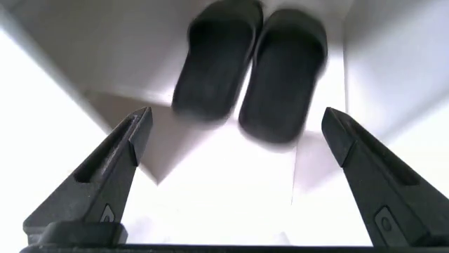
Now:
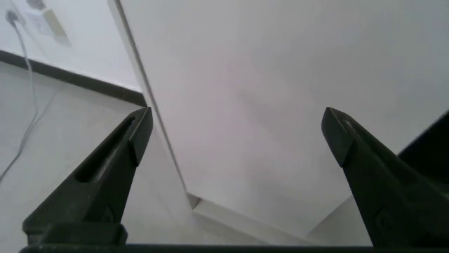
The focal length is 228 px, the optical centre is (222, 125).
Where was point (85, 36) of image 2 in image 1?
out of view
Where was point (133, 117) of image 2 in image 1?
on the gripper
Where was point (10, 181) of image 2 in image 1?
out of view
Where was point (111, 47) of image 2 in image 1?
out of view
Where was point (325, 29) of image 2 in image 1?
out of view
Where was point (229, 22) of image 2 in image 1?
out of view
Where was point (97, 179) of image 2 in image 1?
on the gripper
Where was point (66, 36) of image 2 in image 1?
out of view
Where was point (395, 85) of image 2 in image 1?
out of view
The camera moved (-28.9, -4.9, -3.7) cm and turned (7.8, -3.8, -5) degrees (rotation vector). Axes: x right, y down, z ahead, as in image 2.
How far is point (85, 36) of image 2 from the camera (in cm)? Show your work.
In image 1: out of view, so can't triangulate
Estimated depth ≈ 70.9 cm
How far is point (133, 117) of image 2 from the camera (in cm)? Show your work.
In image 1: it moves with the camera, so can't triangulate
Estimated depth ≈ 11.1 cm
